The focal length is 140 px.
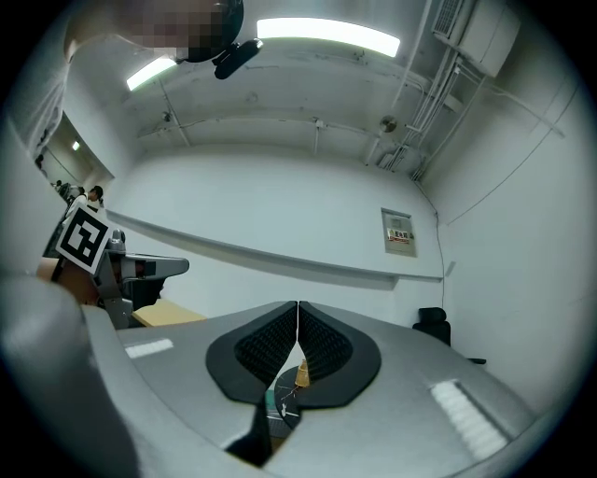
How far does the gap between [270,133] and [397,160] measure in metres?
1.835

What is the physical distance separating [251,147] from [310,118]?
952 millimetres

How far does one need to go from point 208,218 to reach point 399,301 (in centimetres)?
207.8

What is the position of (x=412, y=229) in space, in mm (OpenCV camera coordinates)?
(1370, -62, 1412)

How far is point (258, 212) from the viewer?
135.8 cm

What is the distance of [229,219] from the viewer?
130.8 cm

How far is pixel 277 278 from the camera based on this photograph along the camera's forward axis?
1.259 metres

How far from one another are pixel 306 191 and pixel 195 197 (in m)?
1.310

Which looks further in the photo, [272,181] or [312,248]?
[272,181]

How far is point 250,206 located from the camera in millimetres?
1385

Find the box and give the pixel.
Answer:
[300,374]

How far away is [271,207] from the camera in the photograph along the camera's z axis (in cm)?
138.9

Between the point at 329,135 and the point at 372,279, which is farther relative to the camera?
the point at 329,135

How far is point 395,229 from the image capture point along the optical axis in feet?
4.631

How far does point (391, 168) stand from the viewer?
5.766ft

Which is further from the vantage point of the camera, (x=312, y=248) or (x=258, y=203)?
(x=258, y=203)

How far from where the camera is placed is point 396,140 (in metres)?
1.408

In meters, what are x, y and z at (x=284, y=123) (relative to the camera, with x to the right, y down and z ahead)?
(-0.190, -1.465, 1.575)
